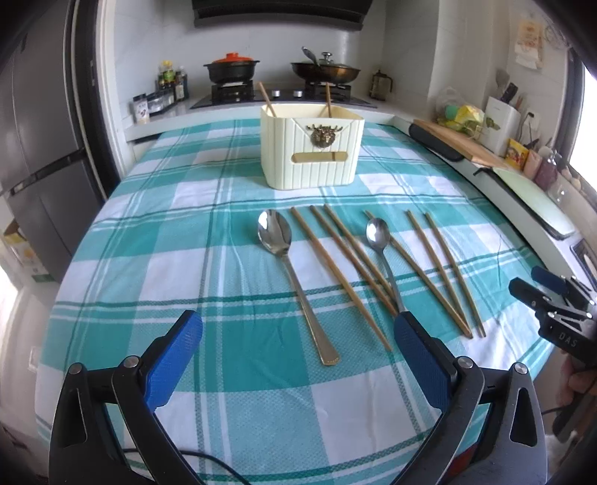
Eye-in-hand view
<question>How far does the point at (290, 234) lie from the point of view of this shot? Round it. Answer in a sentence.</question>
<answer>Along the camera's viewing axis, the point at (290, 234) is 11 inches out.</answer>
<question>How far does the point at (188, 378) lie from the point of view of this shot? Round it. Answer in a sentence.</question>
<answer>Along the camera's viewing axis, the point at (188, 378) is 6 inches out.</answer>
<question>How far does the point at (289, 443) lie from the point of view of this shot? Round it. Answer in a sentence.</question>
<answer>Along the camera's viewing axis, the point at (289, 443) is 5 inches out.</answer>
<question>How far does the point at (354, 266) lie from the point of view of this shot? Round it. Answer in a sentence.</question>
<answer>Along the camera's viewing axis, the point at (354, 266) is 10 inches out.</answer>
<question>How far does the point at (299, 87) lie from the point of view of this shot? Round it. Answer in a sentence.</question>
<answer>Along the camera's viewing axis, the point at (299, 87) is 43 inches out.</answer>
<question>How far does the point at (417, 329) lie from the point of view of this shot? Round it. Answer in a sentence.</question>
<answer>Along the camera's viewing axis, the point at (417, 329) is 3 inches out.</answer>
